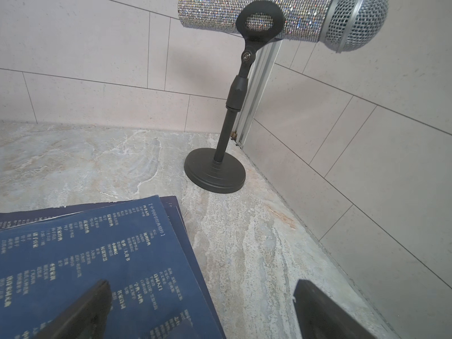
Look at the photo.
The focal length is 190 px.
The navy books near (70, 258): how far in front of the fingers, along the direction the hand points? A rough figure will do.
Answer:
5 cm
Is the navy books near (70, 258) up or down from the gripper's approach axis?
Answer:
down
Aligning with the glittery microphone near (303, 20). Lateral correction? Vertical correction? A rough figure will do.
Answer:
10 cm right, 13 cm up
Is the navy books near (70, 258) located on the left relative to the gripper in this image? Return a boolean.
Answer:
true
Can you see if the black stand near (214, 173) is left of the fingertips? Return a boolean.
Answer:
false
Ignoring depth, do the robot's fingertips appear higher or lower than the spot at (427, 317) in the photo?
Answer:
higher
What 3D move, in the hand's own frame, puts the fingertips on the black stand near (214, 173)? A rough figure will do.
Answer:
2 cm right, 6 cm down, 24 cm forward
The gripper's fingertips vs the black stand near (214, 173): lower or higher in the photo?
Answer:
lower
